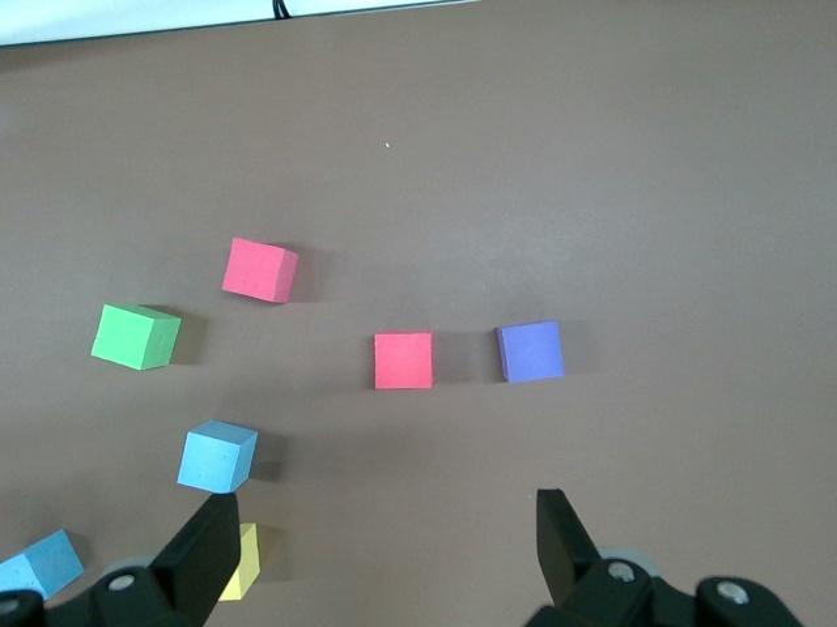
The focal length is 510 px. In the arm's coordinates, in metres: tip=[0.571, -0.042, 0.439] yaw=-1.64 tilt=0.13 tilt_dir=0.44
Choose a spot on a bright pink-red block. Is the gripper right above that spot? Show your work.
Bright pink-red block: at (259, 268)
Where the gripper would land: (432, 368)
Offset right in the picture ≈ -0.186 m
Offset up in the picture ≈ 0.112 m
Picture right, in the arm's axes = (cos(yaw), sin(yaw)) = (cos(-1.64), sin(-1.64)) = (-0.069, -0.998)
Picture up, in the arm's axes = (-sin(yaw), cos(yaw)) = (0.998, -0.069)
Move = offset right × picture right + offset up × picture up = -0.186 × (-0.069, -0.998) + 0.112 × (0.998, -0.069) = (0.125, 0.178) m
Target = tip + move = (0.571, -0.042) + (0.125, 0.178) = (0.696, 0.136) m
Distance to move = √(0.125² + 0.178²) = 0.218 m
Lined up (within 0.02 m)? 0.218 ≥ 0.02, so no
